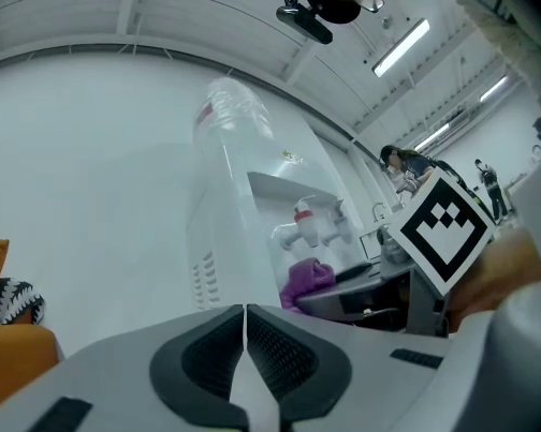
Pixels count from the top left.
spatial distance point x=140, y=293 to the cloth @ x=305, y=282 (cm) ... 43
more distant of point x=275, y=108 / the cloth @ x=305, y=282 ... point x=275, y=108
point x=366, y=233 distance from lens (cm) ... 109
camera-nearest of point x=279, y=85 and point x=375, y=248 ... point x=375, y=248
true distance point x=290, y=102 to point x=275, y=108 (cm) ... 67
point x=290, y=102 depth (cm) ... 200
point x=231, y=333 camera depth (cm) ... 8
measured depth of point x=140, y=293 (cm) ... 32
